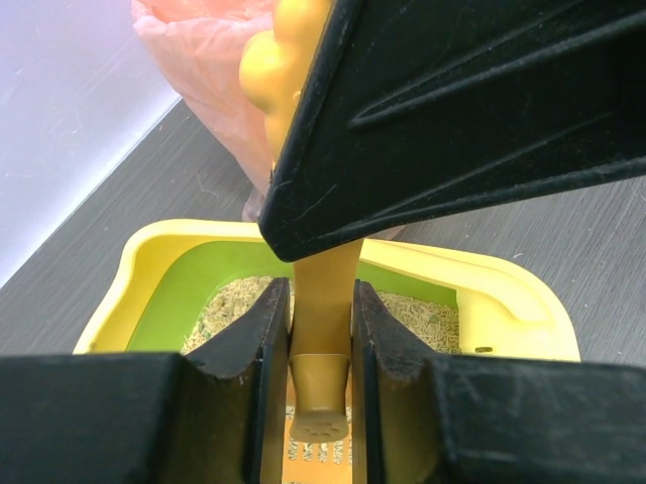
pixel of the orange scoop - (x=323, y=303)
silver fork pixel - not found
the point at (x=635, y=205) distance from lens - 0.37 m
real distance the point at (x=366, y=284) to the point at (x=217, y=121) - 0.23 m
